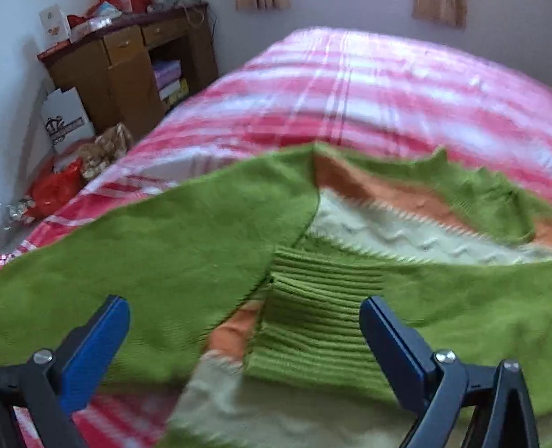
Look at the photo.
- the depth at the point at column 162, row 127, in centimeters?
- 31.3 cm
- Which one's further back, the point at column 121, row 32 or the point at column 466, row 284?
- the point at column 121, row 32
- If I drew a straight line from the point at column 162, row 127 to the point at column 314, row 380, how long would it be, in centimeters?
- 32.5 cm
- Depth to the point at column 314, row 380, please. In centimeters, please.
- 10.0 cm
